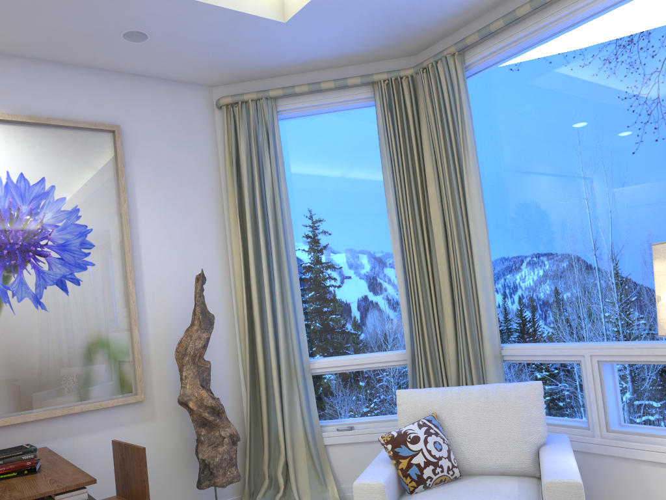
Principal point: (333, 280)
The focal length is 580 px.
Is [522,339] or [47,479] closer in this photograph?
[47,479]

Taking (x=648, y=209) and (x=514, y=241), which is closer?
(x=648, y=209)

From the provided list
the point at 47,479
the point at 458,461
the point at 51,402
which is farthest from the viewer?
the point at 51,402

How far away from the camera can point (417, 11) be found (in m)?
2.81

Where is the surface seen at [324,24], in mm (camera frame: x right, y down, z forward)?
(-40, -1266, 2844)

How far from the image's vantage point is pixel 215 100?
11.3 ft

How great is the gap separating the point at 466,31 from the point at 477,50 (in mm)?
146

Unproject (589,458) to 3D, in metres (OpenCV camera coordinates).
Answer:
(1.16, 0.80, 2.60)

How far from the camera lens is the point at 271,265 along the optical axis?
3343 millimetres

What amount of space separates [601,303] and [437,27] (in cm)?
162

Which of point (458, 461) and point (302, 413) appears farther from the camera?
point (302, 413)

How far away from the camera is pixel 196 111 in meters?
3.38

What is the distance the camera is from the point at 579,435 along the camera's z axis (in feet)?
8.68

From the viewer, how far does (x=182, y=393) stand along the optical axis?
2939 mm

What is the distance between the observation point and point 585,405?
8.60ft

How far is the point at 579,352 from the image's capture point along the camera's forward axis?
2.61 metres

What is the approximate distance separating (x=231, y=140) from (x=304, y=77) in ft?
1.88

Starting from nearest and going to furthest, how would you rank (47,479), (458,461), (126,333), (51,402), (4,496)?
(4,496) < (47,479) < (458,461) < (51,402) < (126,333)

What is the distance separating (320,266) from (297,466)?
1.15 metres

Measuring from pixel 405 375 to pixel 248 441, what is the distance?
0.96 meters

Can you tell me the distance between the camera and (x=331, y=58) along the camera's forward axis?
323cm

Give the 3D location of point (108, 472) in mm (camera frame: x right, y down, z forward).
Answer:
(-1123, 961, 2886)

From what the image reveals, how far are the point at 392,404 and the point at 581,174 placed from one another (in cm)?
157
